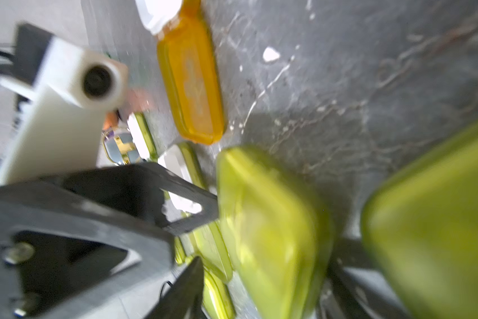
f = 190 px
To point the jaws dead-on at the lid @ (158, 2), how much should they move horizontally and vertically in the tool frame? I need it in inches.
Left: 2.5 in; up: 4.5 in
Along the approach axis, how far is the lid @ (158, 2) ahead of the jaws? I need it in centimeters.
Around 7.7 cm
